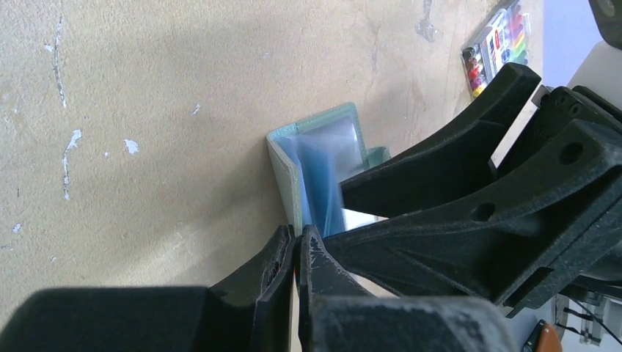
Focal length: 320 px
Question: What is the distance between the camera and the surface at [483, 60] in inches? A rough figure will do.
Answer: About 14 inches

Question: Which one is deeper in the image, the surface at [83, 29] or the surface at [130, 267]?
Answer: The surface at [130, 267]

Question: Is the surface at [137, 72] out past 3 inches from the camera?
Answer: Yes

Question: If I'm looking through this camera, how far away is the surface at [72, 75] in inches? A rough figure will do.
Answer: About 5 inches

Question: Looking at this photo, what's the depth of the surface at [371, 82] in inches? A rough figure will do.
Answer: About 10 inches

Question: What's the z-distance of the surface at [362, 112] from the camera in inches? A rough figure will do.
Answer: About 10 inches

